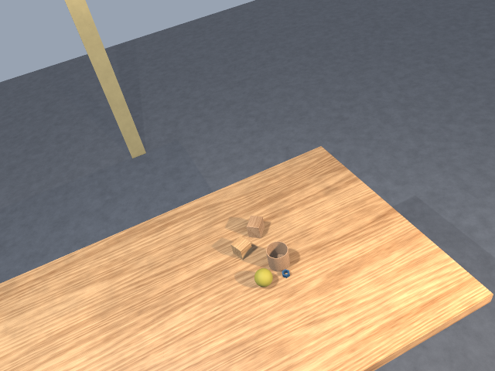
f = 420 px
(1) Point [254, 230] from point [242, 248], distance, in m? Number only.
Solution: 0.064
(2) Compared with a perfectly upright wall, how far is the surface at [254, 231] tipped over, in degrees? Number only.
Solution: 1
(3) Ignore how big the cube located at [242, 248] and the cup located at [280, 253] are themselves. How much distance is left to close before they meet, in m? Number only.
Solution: 0.049
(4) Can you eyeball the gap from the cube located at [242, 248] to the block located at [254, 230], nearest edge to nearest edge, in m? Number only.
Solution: 0.027
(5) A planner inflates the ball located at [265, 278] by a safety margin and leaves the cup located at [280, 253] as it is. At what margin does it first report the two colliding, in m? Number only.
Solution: 0.017
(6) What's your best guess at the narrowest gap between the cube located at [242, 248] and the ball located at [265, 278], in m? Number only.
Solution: 0.065
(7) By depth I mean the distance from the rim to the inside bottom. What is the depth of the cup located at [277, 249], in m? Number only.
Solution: 0.043
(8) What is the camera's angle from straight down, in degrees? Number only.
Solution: 50
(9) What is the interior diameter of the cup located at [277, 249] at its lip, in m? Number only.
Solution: 0.046
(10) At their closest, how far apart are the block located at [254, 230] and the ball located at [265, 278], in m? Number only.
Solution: 0.110
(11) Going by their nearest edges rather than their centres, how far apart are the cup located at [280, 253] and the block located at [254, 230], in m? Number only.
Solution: 0.065
